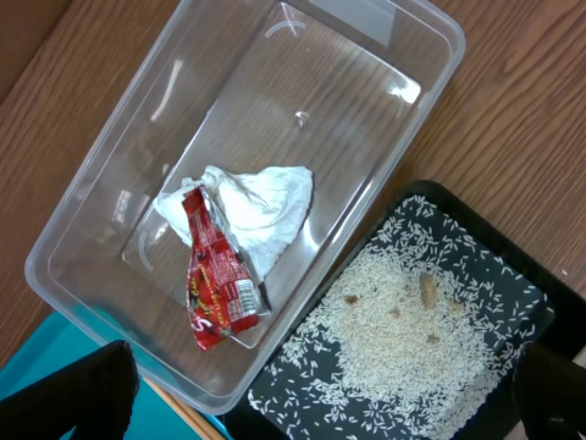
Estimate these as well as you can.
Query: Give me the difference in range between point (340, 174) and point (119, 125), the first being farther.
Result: Relative to the camera, point (340, 174) is deeper than point (119, 125) by 0.070 meters.
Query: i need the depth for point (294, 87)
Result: By my estimate, point (294, 87) is 0.368 meters from the camera.
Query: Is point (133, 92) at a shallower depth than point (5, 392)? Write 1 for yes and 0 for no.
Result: 1
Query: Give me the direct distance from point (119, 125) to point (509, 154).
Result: distance from point (119, 125) to point (509, 154) is roughly 0.318 meters
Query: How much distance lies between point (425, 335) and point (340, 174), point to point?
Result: The estimated distance from point (340, 174) to point (425, 335) is 0.163 meters.
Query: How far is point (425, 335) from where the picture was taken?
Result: The camera is separated from point (425, 335) by 0.343 meters.
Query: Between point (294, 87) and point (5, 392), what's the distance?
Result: The 3D distance between point (294, 87) and point (5, 392) comes to 0.414 meters.
